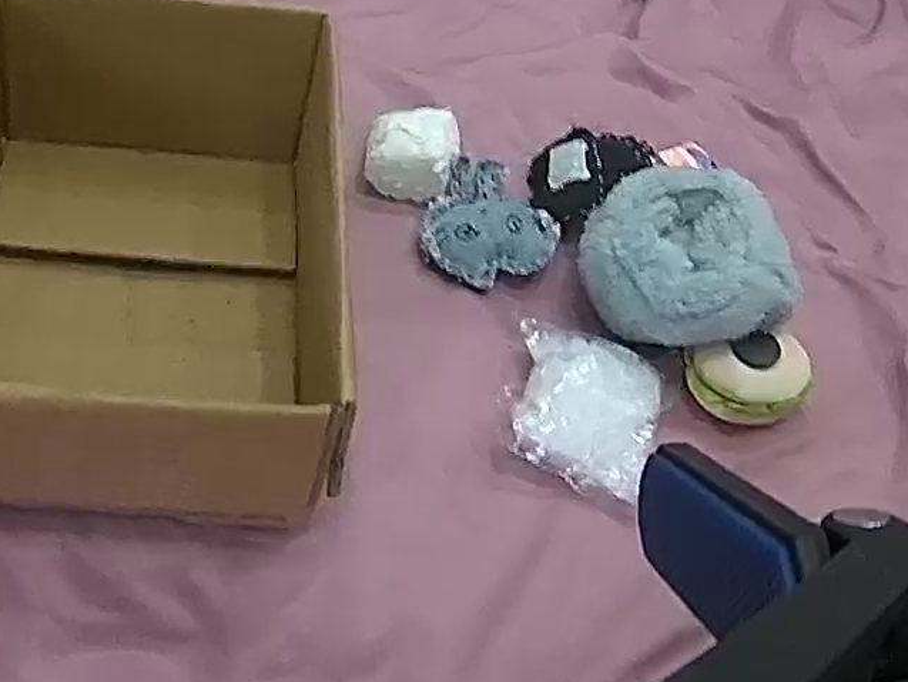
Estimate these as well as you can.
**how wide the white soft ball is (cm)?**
4.5 cm or so.

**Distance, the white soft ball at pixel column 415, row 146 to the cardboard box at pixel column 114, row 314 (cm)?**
My estimate is 16.5 cm.

